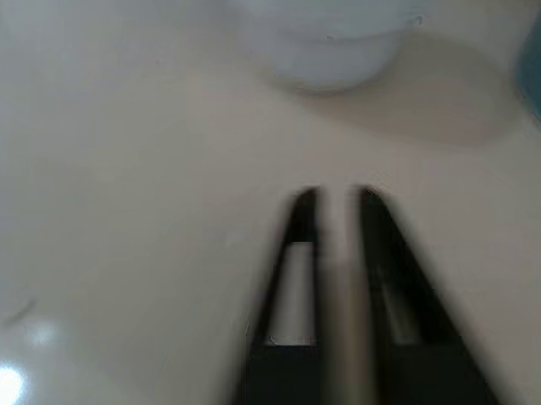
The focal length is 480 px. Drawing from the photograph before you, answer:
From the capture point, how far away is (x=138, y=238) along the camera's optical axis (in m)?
0.153

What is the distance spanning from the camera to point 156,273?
145mm

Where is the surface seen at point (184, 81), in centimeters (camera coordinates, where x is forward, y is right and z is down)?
(20.3, -3.5, -5.0)

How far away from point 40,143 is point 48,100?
2.5cm

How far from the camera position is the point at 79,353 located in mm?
129

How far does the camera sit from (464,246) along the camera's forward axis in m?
0.152

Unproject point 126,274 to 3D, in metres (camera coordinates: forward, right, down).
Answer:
(0.144, -0.042, 0.022)

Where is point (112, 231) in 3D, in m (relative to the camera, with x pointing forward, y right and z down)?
(0.154, -0.050, 0.009)

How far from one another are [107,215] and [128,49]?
0.305 ft

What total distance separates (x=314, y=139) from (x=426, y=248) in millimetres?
60

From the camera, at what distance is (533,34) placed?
0.193 metres

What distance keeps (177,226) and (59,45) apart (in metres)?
0.116

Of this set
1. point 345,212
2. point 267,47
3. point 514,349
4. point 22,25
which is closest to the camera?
point 514,349

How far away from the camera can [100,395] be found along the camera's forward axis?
0.398 ft

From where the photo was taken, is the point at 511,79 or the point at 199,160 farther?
the point at 511,79

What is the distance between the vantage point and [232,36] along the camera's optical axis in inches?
8.83

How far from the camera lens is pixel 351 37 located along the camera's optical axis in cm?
16.8

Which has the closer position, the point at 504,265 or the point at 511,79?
the point at 504,265

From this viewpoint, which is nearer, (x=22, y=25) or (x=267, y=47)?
(x=267, y=47)

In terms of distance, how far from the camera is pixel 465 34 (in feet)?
0.759

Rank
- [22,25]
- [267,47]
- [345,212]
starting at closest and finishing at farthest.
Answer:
[345,212], [267,47], [22,25]

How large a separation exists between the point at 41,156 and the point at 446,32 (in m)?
0.189

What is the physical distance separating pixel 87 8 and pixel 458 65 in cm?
17.7
